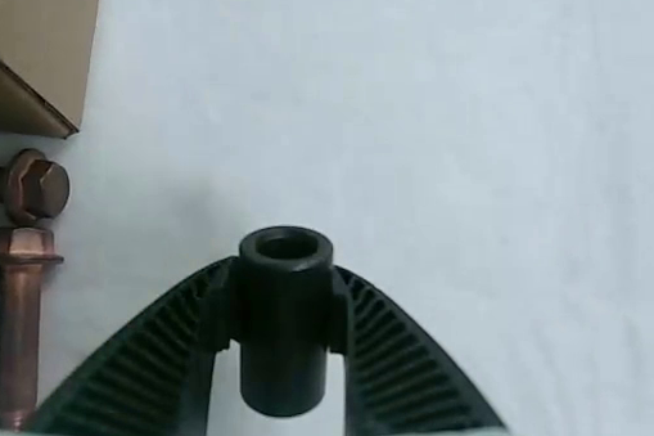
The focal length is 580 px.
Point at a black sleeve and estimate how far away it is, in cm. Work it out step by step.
Position in the image: (283, 346)
Endpoints: (283, 417), (289, 227)
Apparent size = √((289 − 283)² + (417 − 227)²) = 190 px
True size ≈ 4.2 cm
Distance from the camera = focal length × true size ÷ apparent size = 580 × 4.2 ÷ 190 = 12.8 cm
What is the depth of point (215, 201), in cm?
16.5
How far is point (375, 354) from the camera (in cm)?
10.0
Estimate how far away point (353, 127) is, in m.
0.169
